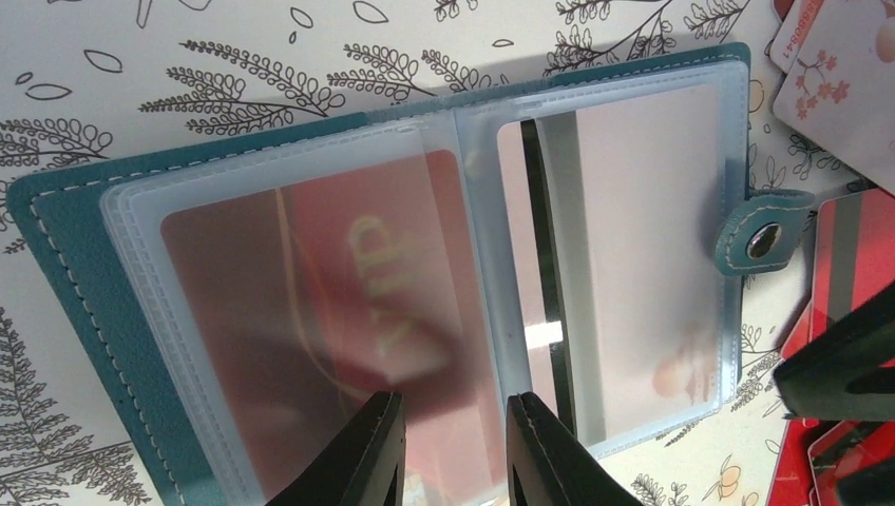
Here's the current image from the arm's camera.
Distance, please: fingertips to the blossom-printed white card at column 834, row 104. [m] Around 0.141 meters to the blossom-printed white card at column 834, row 104.
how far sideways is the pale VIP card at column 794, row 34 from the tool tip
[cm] It's 9.2 centimeters right.
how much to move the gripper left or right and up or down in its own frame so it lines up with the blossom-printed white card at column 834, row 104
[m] In the tool frame, pointing the fingers straight at the blossom-printed white card at column 834, row 104 calls for a shift of 0.110 meters right and 0.054 meters up.
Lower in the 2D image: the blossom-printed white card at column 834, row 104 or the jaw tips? In the 2D image, the jaw tips appear lower than the blossom-printed white card at column 834, row 104.
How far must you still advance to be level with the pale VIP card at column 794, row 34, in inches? Around 2.6 inches forward.
